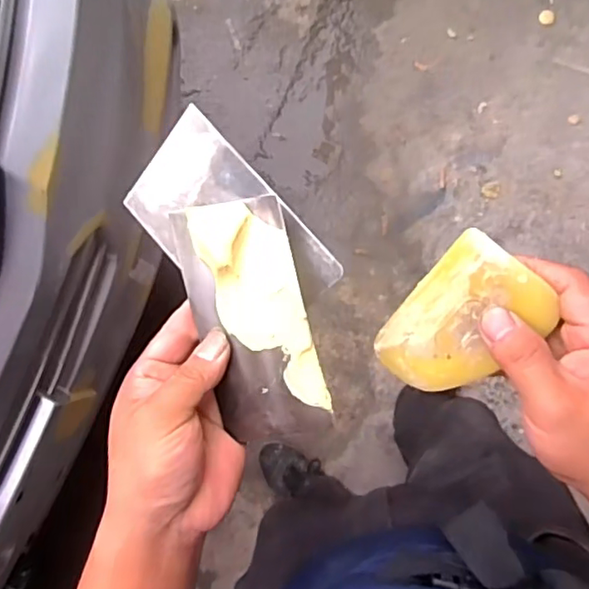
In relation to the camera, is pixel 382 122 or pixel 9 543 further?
pixel 382 122

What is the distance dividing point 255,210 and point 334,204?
1.07 metres

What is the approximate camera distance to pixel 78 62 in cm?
57.1

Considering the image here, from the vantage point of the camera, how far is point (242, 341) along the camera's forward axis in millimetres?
326

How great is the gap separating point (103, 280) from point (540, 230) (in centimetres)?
97.3

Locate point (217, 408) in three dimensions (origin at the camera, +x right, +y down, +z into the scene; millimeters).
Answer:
(-46, 67, 344)

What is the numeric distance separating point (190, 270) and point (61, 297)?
35.1cm

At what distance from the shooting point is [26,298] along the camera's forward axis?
1.885 feet

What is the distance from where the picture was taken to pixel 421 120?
1.37 meters

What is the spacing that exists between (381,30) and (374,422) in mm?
918

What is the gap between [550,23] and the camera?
54.30 inches

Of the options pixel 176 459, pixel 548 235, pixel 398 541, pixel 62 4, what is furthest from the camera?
pixel 548 235

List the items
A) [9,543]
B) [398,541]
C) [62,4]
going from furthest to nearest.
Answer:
[9,543] > [62,4] > [398,541]

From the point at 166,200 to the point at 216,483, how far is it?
170 mm

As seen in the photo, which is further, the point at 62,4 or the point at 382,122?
the point at 382,122

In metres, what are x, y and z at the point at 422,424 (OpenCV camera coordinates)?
(0.208, 0.212, 0.966)

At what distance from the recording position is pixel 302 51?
4.577 ft

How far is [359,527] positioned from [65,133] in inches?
18.81

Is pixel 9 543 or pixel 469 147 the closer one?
pixel 9 543

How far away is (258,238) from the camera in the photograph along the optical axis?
0.31 m

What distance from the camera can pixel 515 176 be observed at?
4.388 ft

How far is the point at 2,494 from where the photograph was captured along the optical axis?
0.66m

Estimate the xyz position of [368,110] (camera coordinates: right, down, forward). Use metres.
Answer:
(0.173, -0.436, 1.370)
